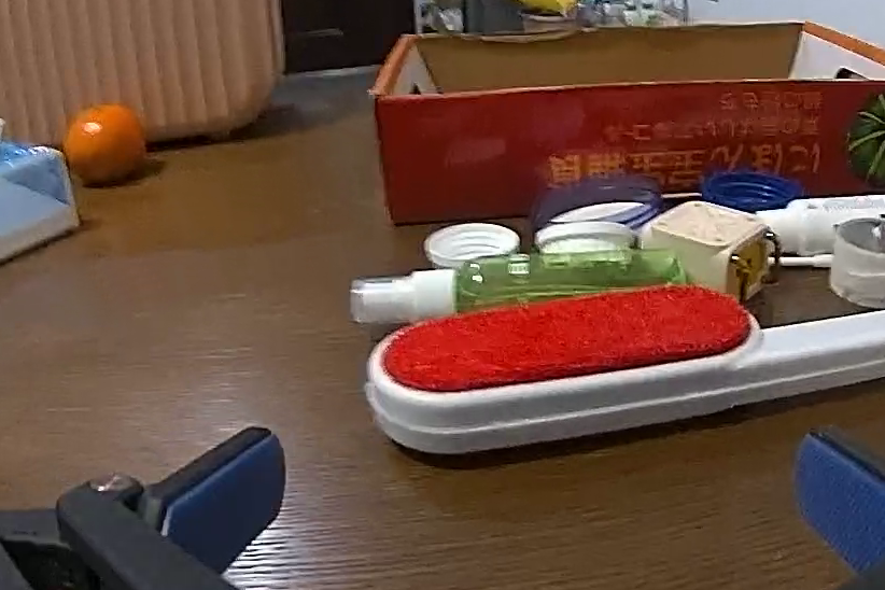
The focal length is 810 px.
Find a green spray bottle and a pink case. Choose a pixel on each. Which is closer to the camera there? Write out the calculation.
Green spray bottle: pixel (535, 277), depth ≈ 30.0 cm
Pink case: pixel (107, 2), depth ≈ 53.7 cm
Depths: 30.0 < 53.7
Closer to the camera: green spray bottle
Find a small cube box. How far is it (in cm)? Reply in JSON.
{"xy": [710, 244], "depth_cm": 31.2}
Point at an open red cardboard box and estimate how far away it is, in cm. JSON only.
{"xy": [655, 154], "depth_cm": 42.0}
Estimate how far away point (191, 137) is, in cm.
62.8
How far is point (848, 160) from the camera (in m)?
0.433
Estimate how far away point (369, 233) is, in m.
0.419
